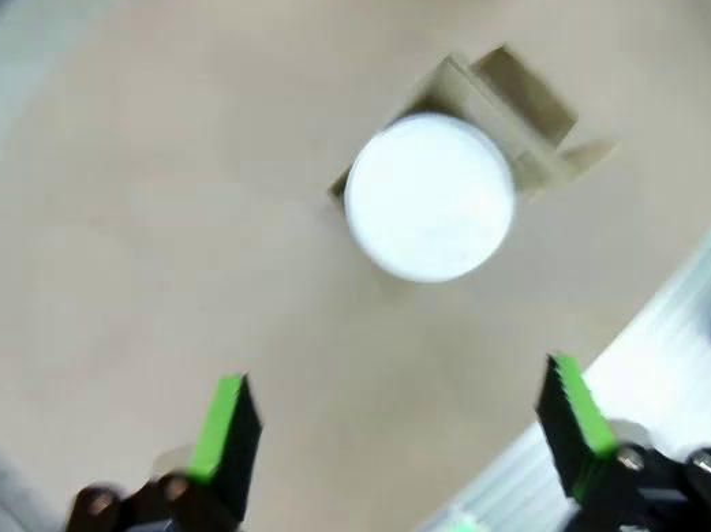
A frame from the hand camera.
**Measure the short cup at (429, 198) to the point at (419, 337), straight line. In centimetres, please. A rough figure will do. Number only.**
21

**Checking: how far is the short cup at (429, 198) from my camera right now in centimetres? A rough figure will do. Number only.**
26

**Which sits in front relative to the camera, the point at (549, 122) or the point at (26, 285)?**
point at (549, 122)

